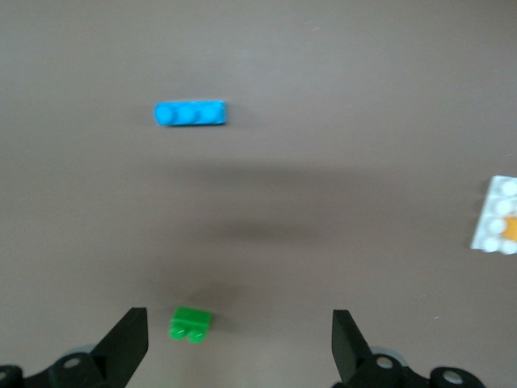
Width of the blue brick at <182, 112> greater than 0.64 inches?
Yes.

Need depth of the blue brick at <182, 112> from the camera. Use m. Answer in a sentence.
The range from the camera to the blue brick at <182, 112> is 0.433 metres.

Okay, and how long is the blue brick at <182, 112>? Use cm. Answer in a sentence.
The maximum extent of the blue brick at <182, 112> is roughly 9.7 centimetres.

